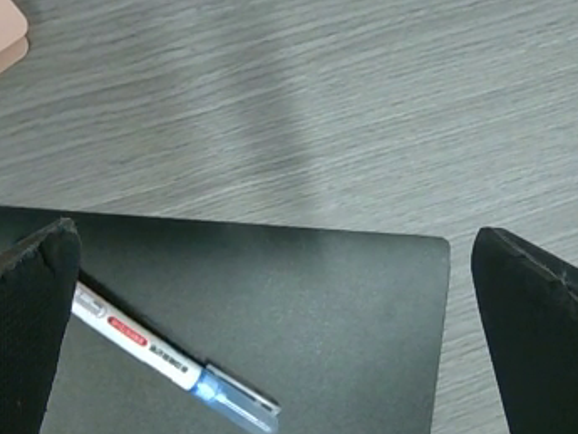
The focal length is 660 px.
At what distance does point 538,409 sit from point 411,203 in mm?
184

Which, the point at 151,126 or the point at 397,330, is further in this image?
the point at 397,330

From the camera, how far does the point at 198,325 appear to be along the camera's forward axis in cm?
28.8

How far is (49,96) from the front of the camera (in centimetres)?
26.5

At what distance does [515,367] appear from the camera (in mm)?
127

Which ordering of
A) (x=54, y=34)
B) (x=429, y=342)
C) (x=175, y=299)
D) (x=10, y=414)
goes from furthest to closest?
(x=429, y=342), (x=175, y=299), (x=54, y=34), (x=10, y=414)

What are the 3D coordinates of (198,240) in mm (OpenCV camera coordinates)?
(-38, 10, 283)

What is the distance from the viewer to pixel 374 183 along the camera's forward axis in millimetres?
292

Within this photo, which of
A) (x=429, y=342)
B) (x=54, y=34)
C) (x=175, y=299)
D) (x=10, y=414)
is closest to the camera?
(x=10, y=414)

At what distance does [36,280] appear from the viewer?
126 mm

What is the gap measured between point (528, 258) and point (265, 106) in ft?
0.576

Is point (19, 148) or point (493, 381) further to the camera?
point (493, 381)

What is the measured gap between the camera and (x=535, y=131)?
29.9cm

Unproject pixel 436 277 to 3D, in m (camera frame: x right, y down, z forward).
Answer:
(0.067, 0.027, 0.303)

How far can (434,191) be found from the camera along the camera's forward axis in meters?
0.296

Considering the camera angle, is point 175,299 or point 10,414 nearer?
point 10,414

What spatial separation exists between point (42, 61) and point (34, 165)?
0.042 meters

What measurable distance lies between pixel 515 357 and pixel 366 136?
17.3 centimetres

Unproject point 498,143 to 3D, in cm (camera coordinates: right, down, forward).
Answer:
(9.6, -3.4, 29.7)

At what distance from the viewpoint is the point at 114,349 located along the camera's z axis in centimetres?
28.3

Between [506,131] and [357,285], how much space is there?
98mm

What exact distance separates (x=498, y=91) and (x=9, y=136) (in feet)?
0.694

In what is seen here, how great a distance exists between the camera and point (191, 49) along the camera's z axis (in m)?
0.270
